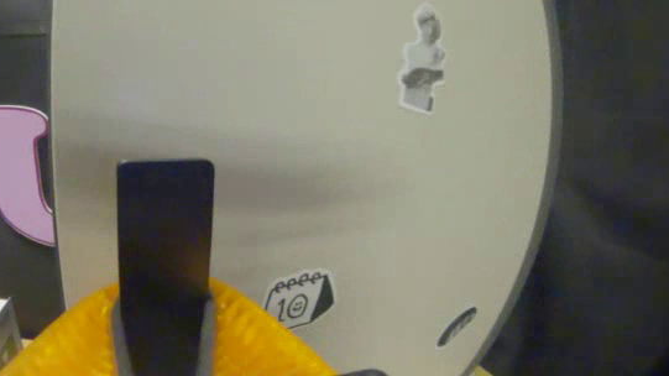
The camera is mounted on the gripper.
Q: What distance separates point <233, 360> from the camera? [centimeters]
A: 9.7 centimetres
Q: Point <35, 217>: more than 20 centimetres from the lens or not? Write 1 for yes and 0 for no.
A: 1
Q: What depth would a depth sensor at the camera report for point <35, 244>? [centimeters]
A: 48.5 centimetres
Q: Estimate how far from the lens point <5, 338> is. [centimeters]
A: 40.0 centimetres
